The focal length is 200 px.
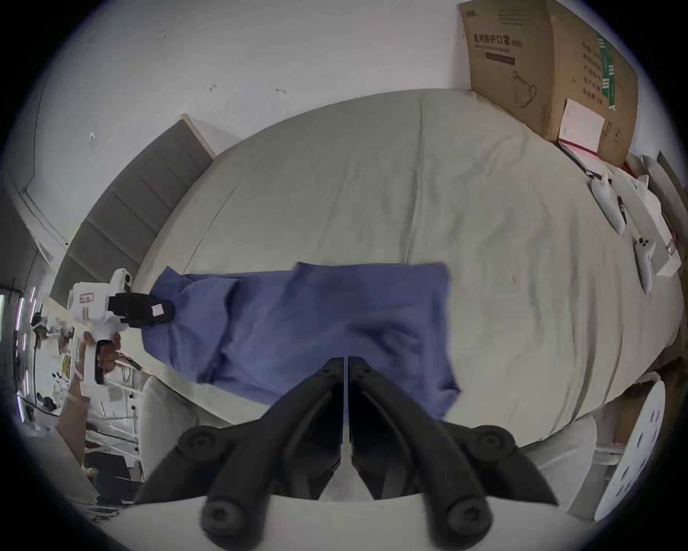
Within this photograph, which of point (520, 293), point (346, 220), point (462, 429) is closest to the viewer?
point (462, 429)

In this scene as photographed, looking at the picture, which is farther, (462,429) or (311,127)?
(311,127)

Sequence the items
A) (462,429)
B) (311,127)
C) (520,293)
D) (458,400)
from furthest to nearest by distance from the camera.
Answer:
(311,127) → (520,293) → (458,400) → (462,429)

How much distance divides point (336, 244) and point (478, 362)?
22.0 cm

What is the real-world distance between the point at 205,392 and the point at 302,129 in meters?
0.805

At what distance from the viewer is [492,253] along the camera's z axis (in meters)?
0.201

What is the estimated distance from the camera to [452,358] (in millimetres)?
166

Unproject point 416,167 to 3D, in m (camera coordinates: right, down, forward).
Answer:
(0.127, -0.190, 0.312)

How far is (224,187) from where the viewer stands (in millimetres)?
544

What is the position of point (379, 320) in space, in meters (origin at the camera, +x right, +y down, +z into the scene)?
(0.035, 0.044, 0.194)

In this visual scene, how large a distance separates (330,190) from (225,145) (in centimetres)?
112.2

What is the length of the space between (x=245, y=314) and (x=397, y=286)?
186 millimetres

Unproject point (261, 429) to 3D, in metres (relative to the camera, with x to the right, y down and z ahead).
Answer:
(-0.025, 0.046, 0.047)

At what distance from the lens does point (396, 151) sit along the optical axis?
1.164ft

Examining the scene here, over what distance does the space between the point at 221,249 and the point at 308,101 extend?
0.900 meters

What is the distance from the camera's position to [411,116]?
447mm

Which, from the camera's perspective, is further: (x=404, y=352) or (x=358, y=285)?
(x=358, y=285)

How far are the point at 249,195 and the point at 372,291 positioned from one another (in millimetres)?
406

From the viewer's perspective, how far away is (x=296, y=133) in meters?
0.598

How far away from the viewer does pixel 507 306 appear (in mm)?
169

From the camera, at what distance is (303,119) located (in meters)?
0.702

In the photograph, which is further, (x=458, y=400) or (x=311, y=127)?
(x=311, y=127)

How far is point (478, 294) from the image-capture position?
186mm
